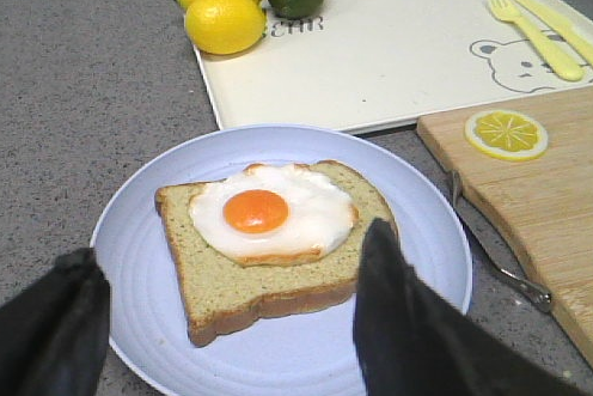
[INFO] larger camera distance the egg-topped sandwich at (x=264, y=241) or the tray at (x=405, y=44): The tray.
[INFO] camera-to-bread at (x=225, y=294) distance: 13 inches.
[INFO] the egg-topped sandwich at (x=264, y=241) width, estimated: 5 inches.
